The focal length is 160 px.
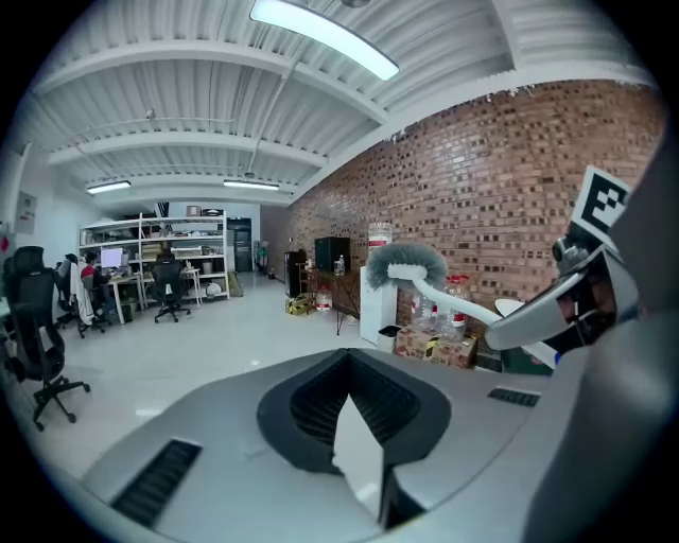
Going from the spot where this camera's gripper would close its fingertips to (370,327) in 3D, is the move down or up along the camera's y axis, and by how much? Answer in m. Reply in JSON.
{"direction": "down", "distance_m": 0.606}

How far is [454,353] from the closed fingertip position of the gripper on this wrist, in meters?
1.277

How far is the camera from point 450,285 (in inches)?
44.77

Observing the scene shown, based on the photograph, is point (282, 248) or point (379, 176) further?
point (282, 248)

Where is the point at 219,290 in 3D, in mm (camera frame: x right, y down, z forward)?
(-2826, 517, 3109)

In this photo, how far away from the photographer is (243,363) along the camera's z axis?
1.260 meters

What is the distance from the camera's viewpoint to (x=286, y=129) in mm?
1989

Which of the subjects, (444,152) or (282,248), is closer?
(444,152)

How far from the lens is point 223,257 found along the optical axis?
3171 mm

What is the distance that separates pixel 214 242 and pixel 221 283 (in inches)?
41.72

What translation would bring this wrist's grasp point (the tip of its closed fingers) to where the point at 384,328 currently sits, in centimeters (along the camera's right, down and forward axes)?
(42.7, 59.3, 150.8)

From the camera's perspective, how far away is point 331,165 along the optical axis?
2.735 metres

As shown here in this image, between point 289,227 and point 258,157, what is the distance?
2.290m

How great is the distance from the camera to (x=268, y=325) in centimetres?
215.5

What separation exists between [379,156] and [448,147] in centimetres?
92.4

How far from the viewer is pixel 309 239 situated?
11.835 feet

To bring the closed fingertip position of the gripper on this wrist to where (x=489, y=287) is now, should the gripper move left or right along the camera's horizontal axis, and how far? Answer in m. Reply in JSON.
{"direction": "right", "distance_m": 1.207}

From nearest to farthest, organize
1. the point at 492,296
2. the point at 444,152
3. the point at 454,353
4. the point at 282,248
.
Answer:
the point at 454,353, the point at 492,296, the point at 444,152, the point at 282,248

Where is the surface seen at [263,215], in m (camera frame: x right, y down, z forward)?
(-3.109, -2.015, 5.741)

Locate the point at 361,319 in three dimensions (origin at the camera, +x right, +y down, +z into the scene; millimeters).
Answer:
(207, 612, 1817)

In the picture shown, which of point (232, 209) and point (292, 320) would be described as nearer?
point (292, 320)

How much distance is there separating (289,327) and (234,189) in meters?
3.867

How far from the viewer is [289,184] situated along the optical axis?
4068mm

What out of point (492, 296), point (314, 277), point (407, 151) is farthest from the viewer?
point (314, 277)

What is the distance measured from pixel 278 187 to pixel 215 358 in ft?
11.317

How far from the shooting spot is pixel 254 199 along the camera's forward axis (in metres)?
3.931

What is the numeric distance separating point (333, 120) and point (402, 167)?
1.324m
